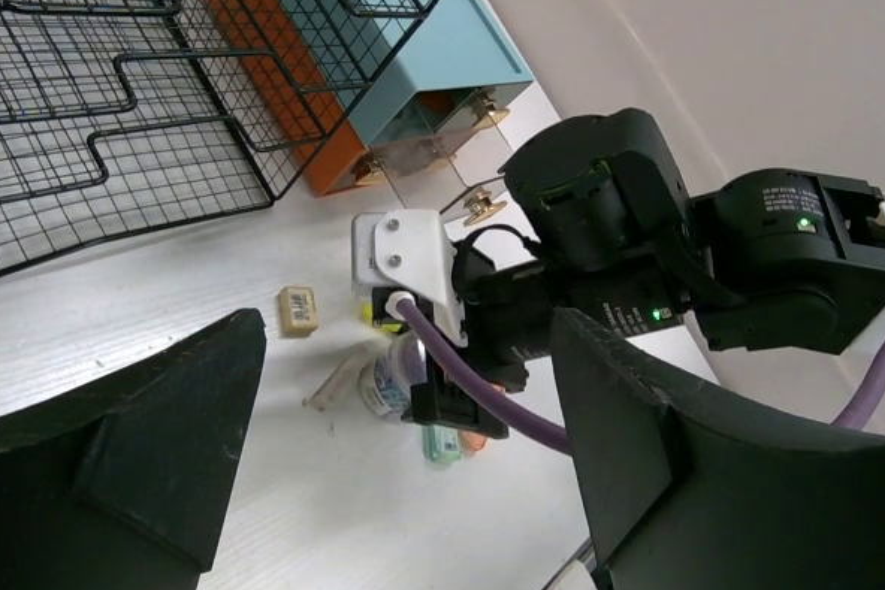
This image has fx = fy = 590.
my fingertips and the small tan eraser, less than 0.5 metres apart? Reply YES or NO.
YES
